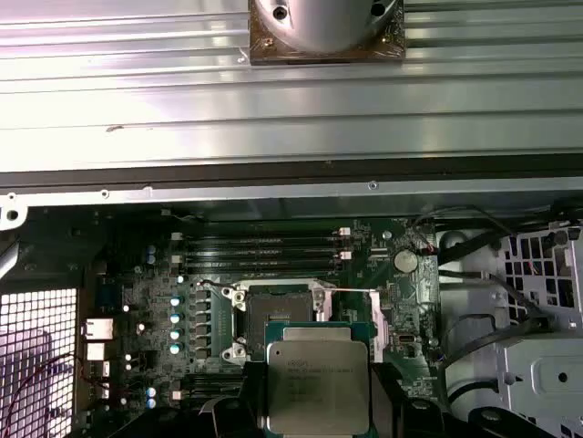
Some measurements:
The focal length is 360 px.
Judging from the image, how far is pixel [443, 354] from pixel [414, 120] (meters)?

0.221 m

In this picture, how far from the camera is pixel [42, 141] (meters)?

0.370 m

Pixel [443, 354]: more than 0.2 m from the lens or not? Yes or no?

yes

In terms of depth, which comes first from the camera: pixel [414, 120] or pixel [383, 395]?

pixel [383, 395]

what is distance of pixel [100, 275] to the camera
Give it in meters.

0.317 m

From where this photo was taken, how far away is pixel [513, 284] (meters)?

0.314 m

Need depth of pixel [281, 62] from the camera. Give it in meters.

0.372 m

